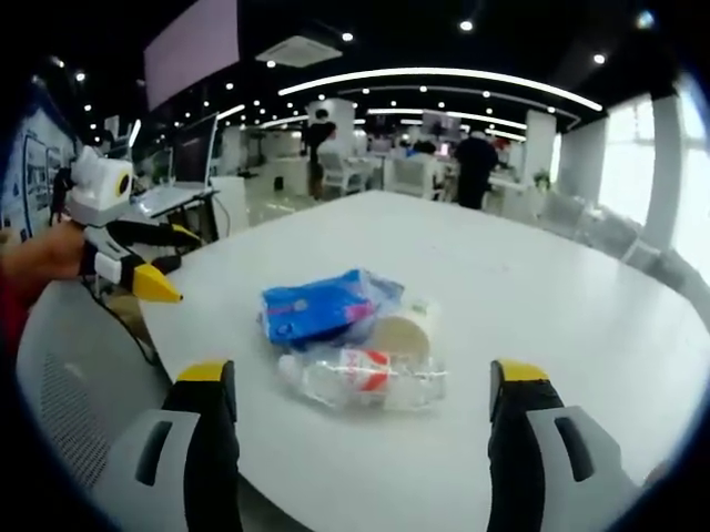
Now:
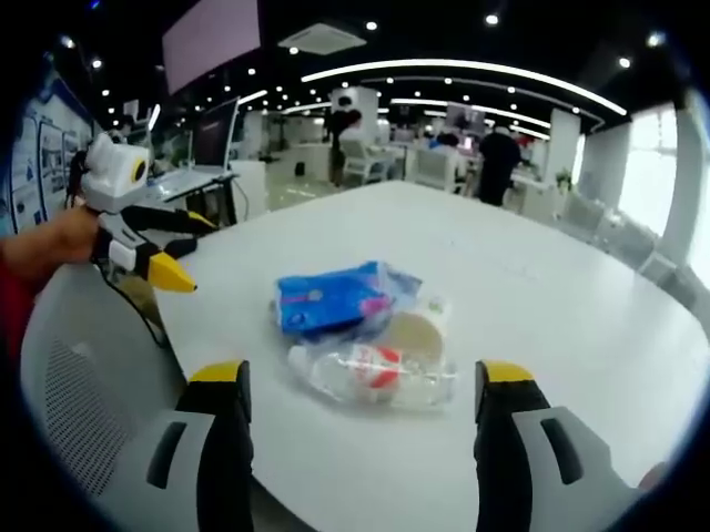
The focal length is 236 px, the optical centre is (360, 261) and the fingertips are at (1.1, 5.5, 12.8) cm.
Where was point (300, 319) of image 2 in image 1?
[287, 329]
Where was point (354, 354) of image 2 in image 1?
[343, 359]
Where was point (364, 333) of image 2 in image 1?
[351, 338]
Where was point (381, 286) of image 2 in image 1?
[364, 292]
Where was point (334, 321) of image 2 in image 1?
[321, 329]
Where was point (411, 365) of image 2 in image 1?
[399, 366]
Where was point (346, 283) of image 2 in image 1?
[330, 291]
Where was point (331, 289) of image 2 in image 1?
[315, 298]
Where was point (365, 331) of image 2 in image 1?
[352, 337]
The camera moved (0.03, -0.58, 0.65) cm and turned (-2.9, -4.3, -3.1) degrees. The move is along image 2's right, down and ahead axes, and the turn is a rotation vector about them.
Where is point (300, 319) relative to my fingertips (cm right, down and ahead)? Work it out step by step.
Match in image 1: (287, 329)
Lens distortion: small
Corrected for the turn = (287, 329) rotated by (2.9, 4.3, 3.1) degrees = (304, 312)
Parallax in y = 312 - 319 = -7 px, too small to triangulate
Estimated depth ≈ 26.2 cm
Right of the camera ≈ -7.0 cm
Down from the camera ≈ 6.8 cm
Offset = (right, down, depth) - fingertips = (-7.0, 6.8, 26.2) - (1.1, 5.5, 12.8) = (-8.1, 1.3, 13.4) cm
Between the fingers? no
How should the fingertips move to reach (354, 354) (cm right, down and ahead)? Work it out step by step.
Match in image 1: (343, 359)
Lens distortion: too large to triangulate
Estimated depth ≈ 21.8 cm
Right of the camera ≈ -0.6 cm
Down from the camera ≈ 9.0 cm
Offset = (right, down, depth) - fingertips = (-0.6, 9.0, 21.8) - (1.1, 5.5, 12.8) = (-1.7, 3.5, 9.0) cm
Between the fingers? no
